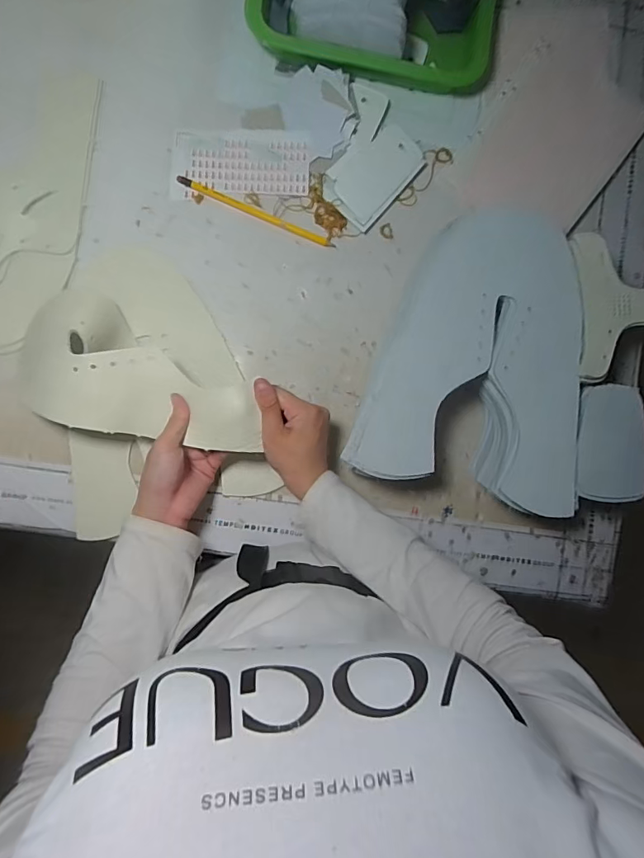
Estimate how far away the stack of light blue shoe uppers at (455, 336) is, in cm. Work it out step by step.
Edges: (512, 212), (514, 509)
Actual size across the line of sight: about 30.6 cm
Size in pixels = sqrt((514 - 512)^2 + (509 - 212)^2) = 297 px
Focal length: about 460 px
Distance = focal length * actual size / size in pixels = 460 * 30.6 / 297 = 47.4 cm
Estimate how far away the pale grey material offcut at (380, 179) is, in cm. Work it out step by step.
Edges: (407, 135), (338, 209)
Actual size across the line of sight: about 11.1 cm
Size in pixels = sqrt((407 - 338)^2 + (209 - 135)^2) = 101 px
Distance = focal length * actual size / size in pixels = 460 * 11.1 / 101 = 50.6 cm
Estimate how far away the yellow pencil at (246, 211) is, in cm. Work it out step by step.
Edges: (175, 178), (331, 245)
Actual size across the line of sight: about 18.3 cm
Size in pixels = sqrt((331 - 175)^2 + (245 - 178)^2) = 170 px
Distance = focal length * actual size / size in pixels = 460 * 18.3 / 170 = 49.5 cm
